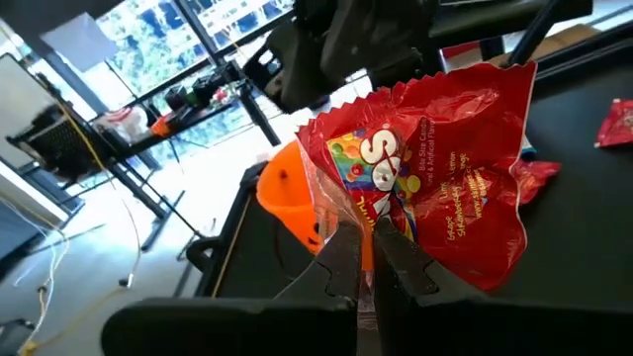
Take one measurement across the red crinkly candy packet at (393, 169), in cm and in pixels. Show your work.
True span ~ 6.8 cm
Opposite edges: (317, 165), (511, 176)
Apparent span = sqrt((511 - 317)**2 + (176 - 165)**2) = 194 px
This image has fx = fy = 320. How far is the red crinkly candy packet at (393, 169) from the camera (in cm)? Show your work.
Depth = focal length * true span / apparent span = 320 * 6.8 / 194 = 11.2 cm
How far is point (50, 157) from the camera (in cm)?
204.0
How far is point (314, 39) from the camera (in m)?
0.216
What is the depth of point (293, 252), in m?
0.481
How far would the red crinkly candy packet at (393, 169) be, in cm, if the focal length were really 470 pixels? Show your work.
Depth = focal length * true span / apparent span = 470 * 6.8 / 194 = 16.5 cm
